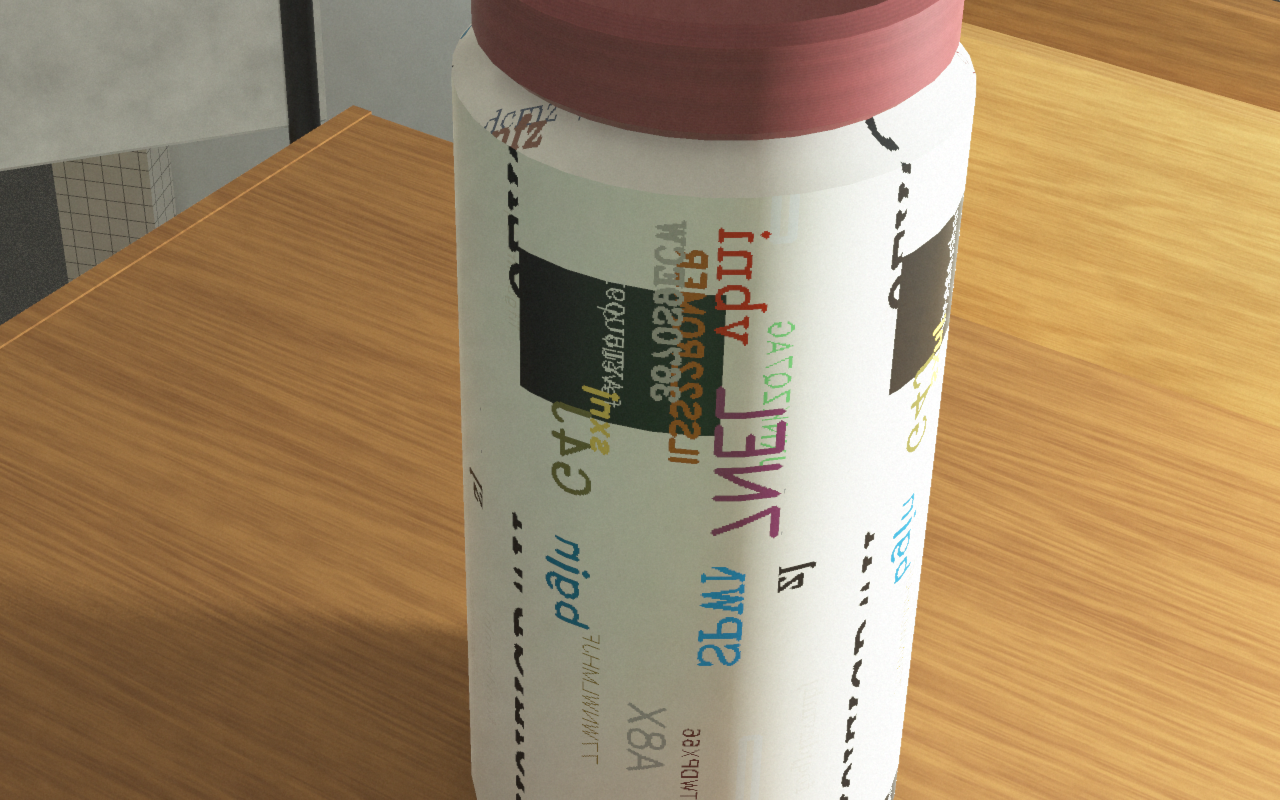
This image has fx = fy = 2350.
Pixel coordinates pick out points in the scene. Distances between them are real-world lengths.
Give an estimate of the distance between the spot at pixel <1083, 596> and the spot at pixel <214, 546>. Approximately 156mm
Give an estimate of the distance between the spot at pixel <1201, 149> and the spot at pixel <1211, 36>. Approximately 31mm
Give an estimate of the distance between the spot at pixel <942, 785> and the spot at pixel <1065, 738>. Approximately 24mm
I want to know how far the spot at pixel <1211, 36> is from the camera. Approximately 638mm
